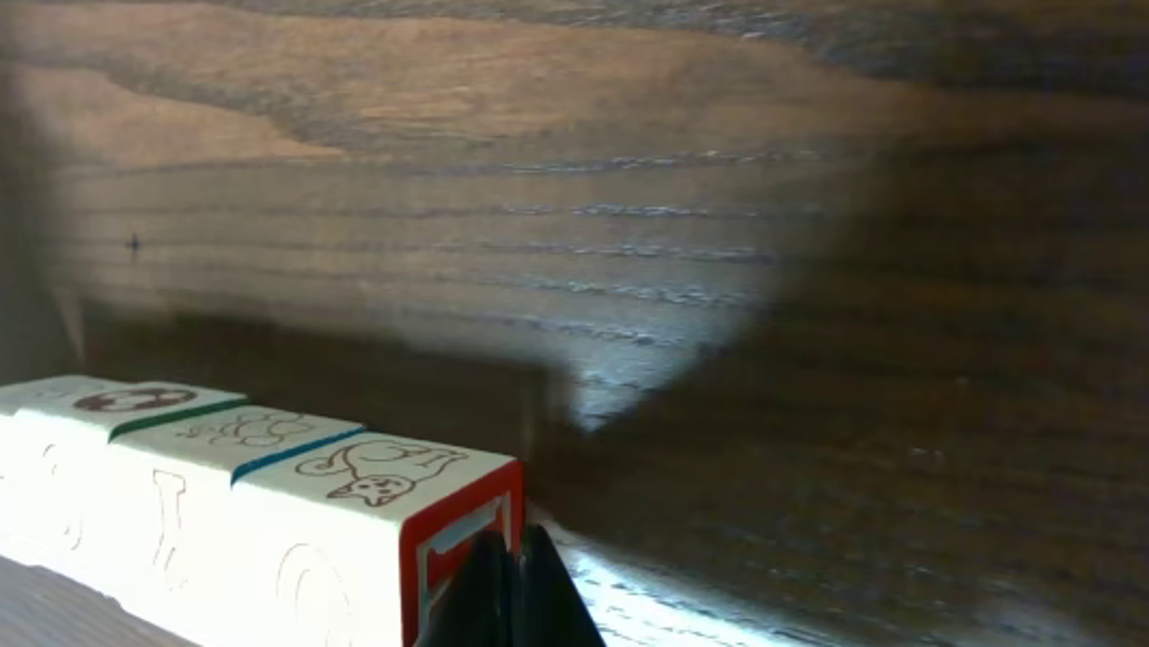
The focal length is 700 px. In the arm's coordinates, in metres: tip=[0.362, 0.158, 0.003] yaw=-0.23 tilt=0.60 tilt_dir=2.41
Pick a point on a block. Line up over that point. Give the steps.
Block: pixel (363, 514)
Going straight down, the gripper lands at: (538, 547)
Offset right in the picture ~ -0.010 m
Offset up in the picture ~ 0.013 m
Picture right, in the arm's axes = (cos(yaw), sin(yaw)) = (cos(-0.23), sin(-0.23)) = (0.974, -0.228)
Picture up, in the arm's axes = (-sin(yaw), cos(yaw)) = (0.228, 0.974)
Move = offset right * picture right + offset up * picture up = -0.010 * (0.974, -0.228) + 0.013 * (0.228, 0.974) = (-0.007, 0.015) m
Target = tip + move = (0.362, 0.158) + (-0.007, 0.015) = (0.355, 0.173) m
Length of the move = sqrt((-0.007)**2 + 0.015**2) = 0.017 m
Lined up already (within 0.02 m)? 0.017 < 0.02, so yes
